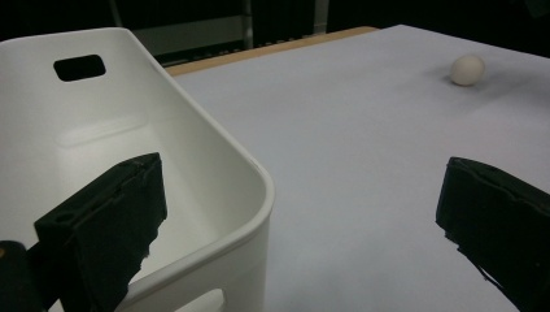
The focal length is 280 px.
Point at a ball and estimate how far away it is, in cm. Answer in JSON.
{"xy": [467, 69], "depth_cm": 37.3}
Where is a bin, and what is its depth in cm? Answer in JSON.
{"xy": [78, 150], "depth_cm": 26.7}
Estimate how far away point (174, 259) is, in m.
0.18
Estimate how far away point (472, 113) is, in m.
0.33
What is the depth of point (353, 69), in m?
0.44
